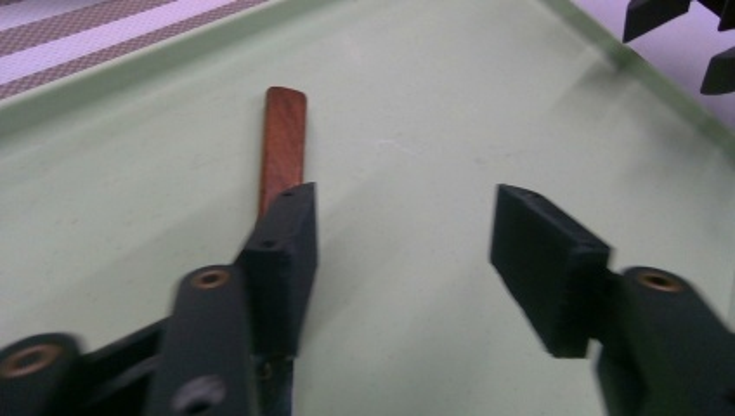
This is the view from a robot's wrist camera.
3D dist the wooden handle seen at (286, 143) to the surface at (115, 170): 5.8cm
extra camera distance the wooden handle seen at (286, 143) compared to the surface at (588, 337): 6.8cm
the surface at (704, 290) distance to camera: 18.9cm
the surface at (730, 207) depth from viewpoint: 22.8cm
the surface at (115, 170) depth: 12.5cm
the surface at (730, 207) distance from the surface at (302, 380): 27.2cm
